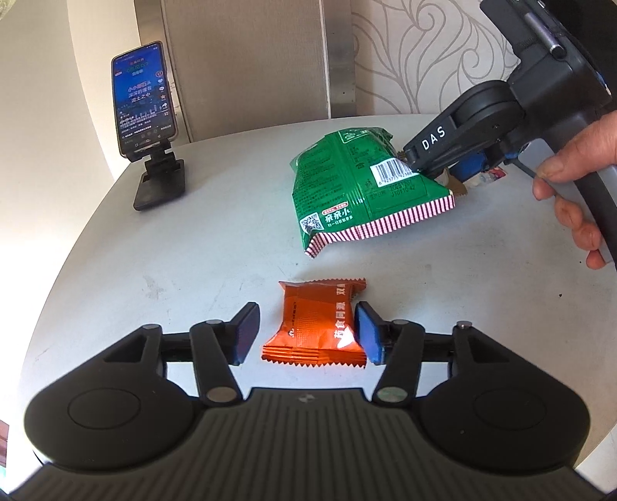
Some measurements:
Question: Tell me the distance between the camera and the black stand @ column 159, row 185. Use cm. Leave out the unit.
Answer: 32.1

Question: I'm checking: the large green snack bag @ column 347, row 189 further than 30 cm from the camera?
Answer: Nope

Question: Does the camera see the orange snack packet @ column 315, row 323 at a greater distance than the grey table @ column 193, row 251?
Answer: Nope

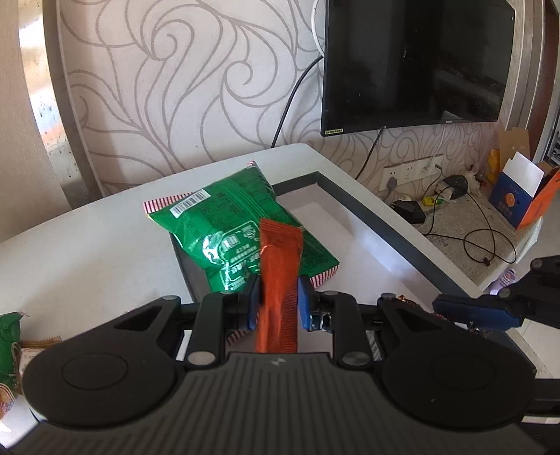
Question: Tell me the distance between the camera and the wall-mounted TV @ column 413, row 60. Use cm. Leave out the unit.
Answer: 44.8

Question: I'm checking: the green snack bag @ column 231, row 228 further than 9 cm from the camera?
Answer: Yep

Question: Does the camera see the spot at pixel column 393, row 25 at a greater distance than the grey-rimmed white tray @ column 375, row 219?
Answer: Yep

